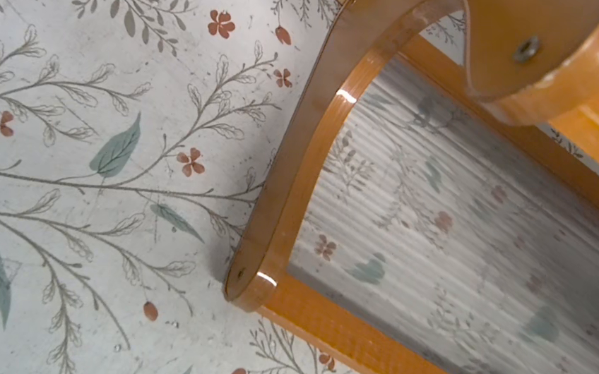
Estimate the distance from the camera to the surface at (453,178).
0.319 m
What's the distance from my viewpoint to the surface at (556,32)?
0.102 m
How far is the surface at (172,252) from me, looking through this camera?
0.220 m
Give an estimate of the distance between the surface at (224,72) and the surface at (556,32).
0.181 m
